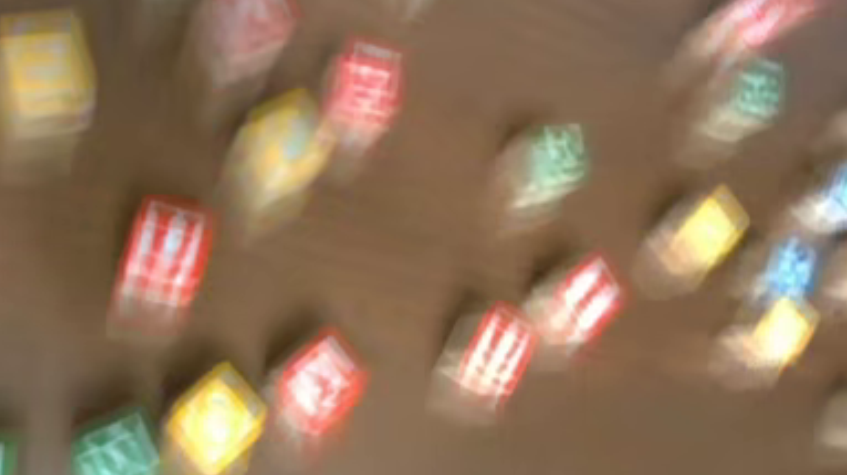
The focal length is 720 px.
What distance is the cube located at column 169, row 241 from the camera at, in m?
approx. 0.293 metres

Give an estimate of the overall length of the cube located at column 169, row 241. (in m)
approx. 0.060 metres

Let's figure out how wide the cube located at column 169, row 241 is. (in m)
approx. 0.032 metres

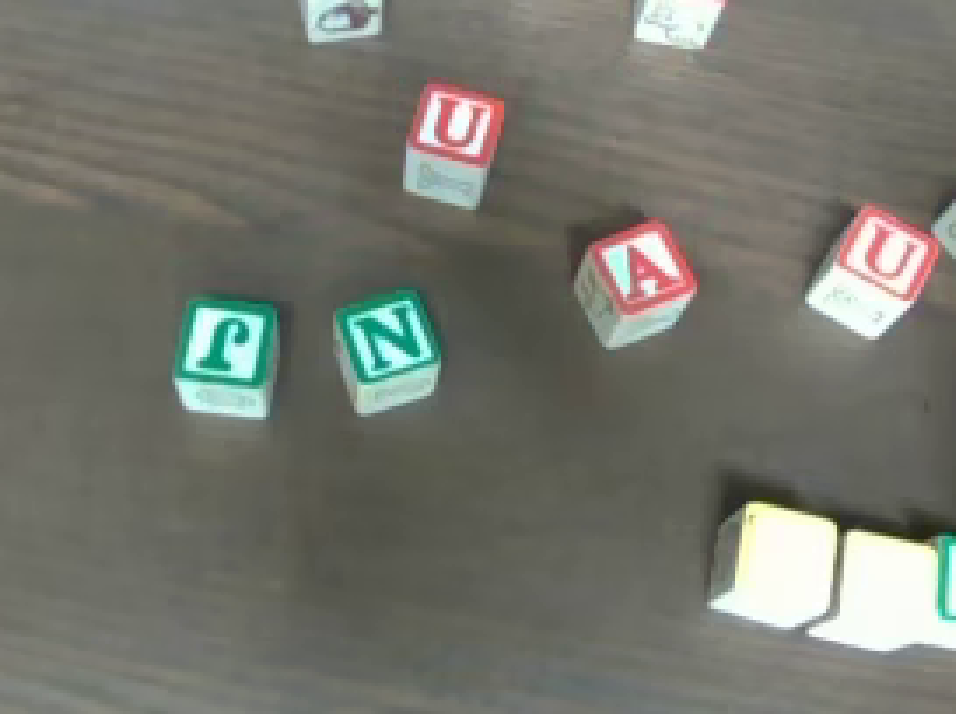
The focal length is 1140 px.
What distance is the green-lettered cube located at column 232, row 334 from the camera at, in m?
approx. 0.375 metres

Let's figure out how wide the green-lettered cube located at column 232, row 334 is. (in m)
approx. 0.031 metres

